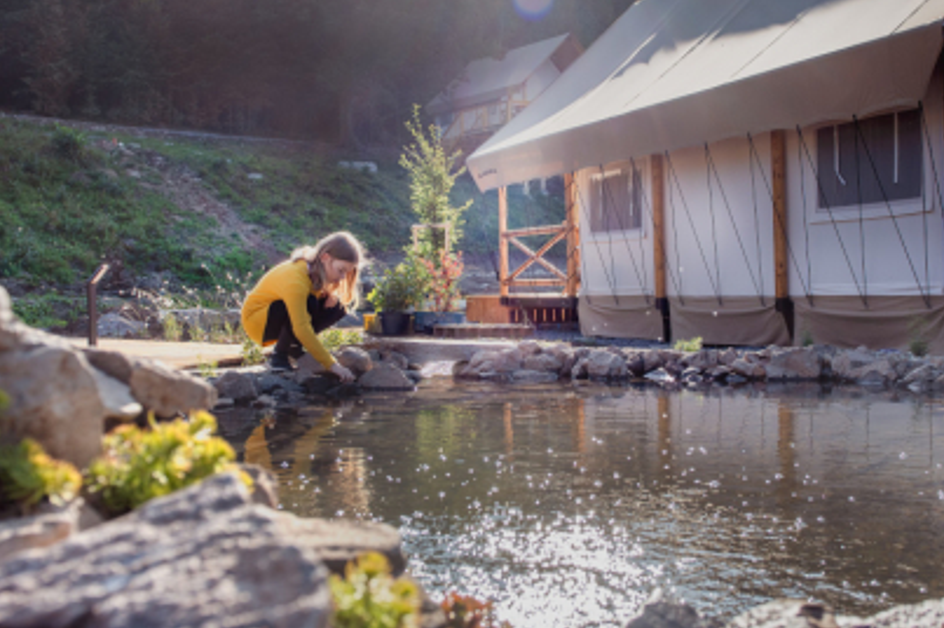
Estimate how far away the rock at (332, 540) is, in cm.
223.6
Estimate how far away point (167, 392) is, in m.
2.89
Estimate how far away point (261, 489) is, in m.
2.66
